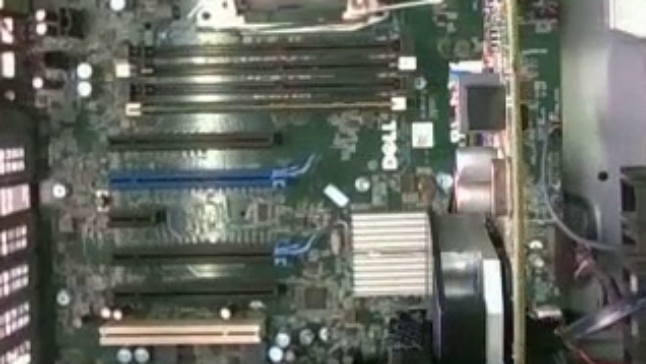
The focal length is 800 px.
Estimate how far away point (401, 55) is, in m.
0.426
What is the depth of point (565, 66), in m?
0.442
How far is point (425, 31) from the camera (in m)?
0.430
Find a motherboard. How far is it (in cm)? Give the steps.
Position in the image: (273, 76)
Edges: (31, 100), (557, 84)
Apparent size = √((557 − 31)² + (100 − 84)²) = 526 px
Real size ≈ 28.5 cm
Depth = focal length × real size ÷ apparent size = 800 × 28.5 ÷ 526 = 43.3 cm
